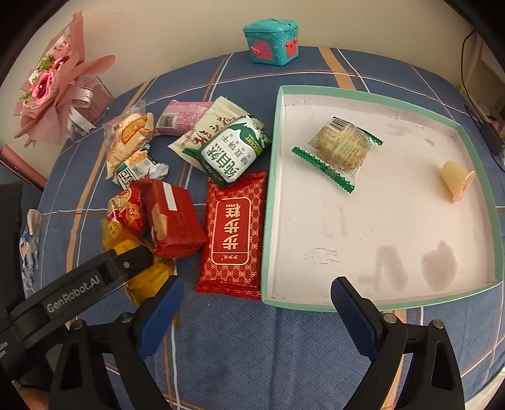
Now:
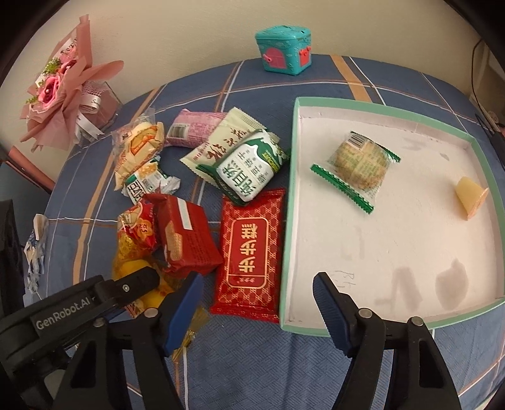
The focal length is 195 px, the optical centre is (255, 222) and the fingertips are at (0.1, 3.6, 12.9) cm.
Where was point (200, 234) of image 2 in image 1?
[184, 214]
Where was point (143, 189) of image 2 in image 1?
[133, 176]
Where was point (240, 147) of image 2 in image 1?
[224, 131]
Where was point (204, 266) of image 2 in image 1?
[189, 244]
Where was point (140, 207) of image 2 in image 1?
[129, 192]
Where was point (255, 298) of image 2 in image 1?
[239, 274]
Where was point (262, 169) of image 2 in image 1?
[245, 151]
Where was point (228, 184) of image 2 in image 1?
[212, 166]
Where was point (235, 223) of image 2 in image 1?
[219, 204]
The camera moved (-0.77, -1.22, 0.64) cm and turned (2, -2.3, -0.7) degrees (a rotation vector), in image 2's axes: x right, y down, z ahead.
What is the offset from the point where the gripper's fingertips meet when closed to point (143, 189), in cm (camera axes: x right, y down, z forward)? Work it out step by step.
Same point in image 1: (133, 176)
Lens distortion: too large to triangulate
Depth by eye ≈ 19.2 cm
Right of the camera ≈ -12.7 cm
Down from the camera ≈ -3.7 cm
From the fingertips = (right, down, depth) - fingertips = (-12.7, -3.7, 19.2) - (0.1, 3.6, 12.9) = (-12.8, -7.3, 6.3) cm
Between the fingers? no
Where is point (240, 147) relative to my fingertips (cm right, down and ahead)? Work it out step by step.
Same point in image 1: (224, 131)
Lens distortion: small
Corrected for the turn = (224, 131) rotated by (-2, 2.3, 0.7) degrees = (233, 139)
Shift in y = 139 - 147 = -8 px, too small to triangulate
Depth by eye ≈ 15.4 cm
Right of the camera ≈ -1.2 cm
Down from the camera ≈ -6.3 cm
From the fingertips = (right, down, depth) - fingertips = (-1.2, -6.3, 15.4) - (0.1, 3.6, 12.9) = (-1.3, -9.9, 2.5) cm
Between the fingers? no
